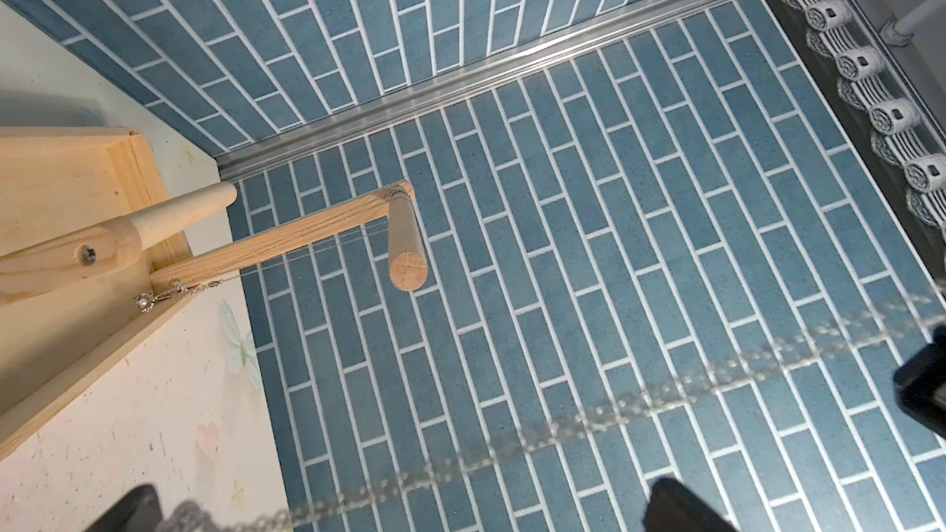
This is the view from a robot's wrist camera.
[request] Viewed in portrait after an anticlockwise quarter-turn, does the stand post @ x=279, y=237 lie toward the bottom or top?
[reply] Bottom
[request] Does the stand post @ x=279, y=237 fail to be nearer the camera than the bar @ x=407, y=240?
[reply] Yes
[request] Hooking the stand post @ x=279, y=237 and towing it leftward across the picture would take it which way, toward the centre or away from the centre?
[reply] Away from the centre
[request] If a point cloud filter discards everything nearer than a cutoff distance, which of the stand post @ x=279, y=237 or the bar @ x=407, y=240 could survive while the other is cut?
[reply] The stand post
